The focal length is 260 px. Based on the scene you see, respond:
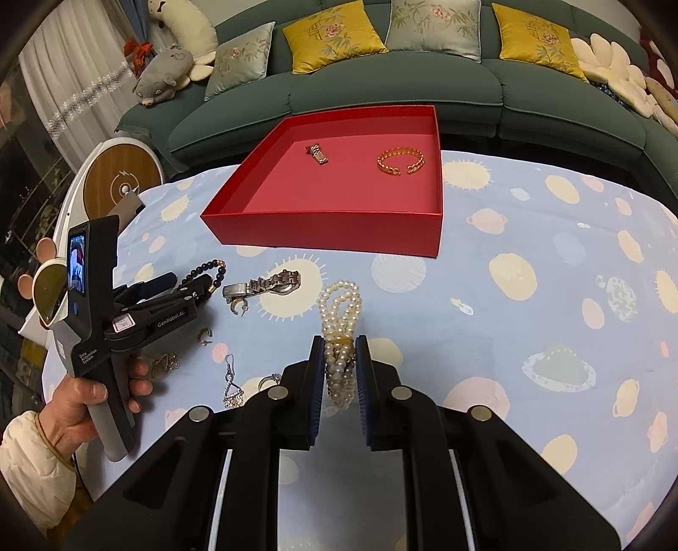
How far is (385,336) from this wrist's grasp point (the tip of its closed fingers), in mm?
65

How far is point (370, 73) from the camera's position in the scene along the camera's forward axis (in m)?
0.66

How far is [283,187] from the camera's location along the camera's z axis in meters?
0.33

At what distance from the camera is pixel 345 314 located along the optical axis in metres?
0.13

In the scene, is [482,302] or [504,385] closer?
[504,385]

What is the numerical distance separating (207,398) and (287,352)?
8.5cm

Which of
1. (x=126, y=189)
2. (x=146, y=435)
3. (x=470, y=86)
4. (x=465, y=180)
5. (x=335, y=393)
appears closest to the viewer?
(x=335, y=393)

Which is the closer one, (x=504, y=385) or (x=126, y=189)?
(x=504, y=385)

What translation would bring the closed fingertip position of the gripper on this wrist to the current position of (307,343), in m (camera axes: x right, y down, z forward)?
(-0.025, 0.016, 0.066)

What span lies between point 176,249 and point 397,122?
1.199ft

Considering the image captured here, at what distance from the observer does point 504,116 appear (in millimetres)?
584

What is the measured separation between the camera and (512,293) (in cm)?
17.6

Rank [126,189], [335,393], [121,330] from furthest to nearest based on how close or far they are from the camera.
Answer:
[126,189]
[121,330]
[335,393]

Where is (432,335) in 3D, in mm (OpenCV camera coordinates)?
(68, 43, 177)

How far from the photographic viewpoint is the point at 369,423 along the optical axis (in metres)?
0.07

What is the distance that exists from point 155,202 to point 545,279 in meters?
0.62

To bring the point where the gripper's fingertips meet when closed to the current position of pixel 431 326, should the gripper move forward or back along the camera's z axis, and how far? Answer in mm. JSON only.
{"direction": "forward", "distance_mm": 51}

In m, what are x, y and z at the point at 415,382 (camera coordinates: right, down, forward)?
(0.051, 0.073, 0.161)

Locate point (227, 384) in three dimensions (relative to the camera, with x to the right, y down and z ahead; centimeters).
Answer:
(-9.2, 9.0, 18.8)

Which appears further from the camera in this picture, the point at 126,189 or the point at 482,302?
the point at 126,189

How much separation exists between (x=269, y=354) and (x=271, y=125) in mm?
883

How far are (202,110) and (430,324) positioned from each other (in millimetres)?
1282

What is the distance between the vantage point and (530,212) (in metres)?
0.21

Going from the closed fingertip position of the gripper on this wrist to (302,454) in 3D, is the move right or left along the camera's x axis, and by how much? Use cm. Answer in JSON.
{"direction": "left", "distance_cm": 2.6}

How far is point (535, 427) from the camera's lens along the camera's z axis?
0.12 m

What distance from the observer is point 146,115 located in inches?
33.22

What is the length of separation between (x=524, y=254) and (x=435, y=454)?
0.690 ft
